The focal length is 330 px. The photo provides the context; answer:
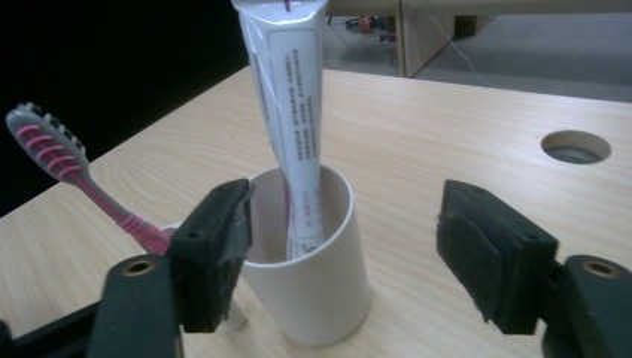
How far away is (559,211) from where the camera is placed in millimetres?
245

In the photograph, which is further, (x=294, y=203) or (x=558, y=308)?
(x=294, y=203)

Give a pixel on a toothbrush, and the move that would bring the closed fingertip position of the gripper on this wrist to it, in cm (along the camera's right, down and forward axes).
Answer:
(82, 175), offset (-10.0, -0.8, 1.3)

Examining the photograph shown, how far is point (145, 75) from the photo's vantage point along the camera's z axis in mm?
567

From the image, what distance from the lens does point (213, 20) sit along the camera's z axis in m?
0.622

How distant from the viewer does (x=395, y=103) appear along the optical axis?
409 millimetres

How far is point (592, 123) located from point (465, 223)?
319mm

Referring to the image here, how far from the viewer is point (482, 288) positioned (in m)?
0.078

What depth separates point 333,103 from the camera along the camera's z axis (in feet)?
1.458

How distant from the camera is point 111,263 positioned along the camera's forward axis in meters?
0.316

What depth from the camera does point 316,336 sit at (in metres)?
0.203

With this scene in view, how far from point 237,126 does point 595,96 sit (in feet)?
5.305

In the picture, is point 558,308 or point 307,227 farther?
point 307,227

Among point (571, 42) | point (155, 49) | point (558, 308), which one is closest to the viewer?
point (558, 308)

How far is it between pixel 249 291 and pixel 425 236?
146 millimetres

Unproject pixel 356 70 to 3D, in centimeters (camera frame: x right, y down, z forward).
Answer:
(26.1, -68.0, 204.1)

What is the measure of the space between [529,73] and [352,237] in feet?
6.109

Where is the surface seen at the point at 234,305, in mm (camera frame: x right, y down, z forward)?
(-58, 91, 233)
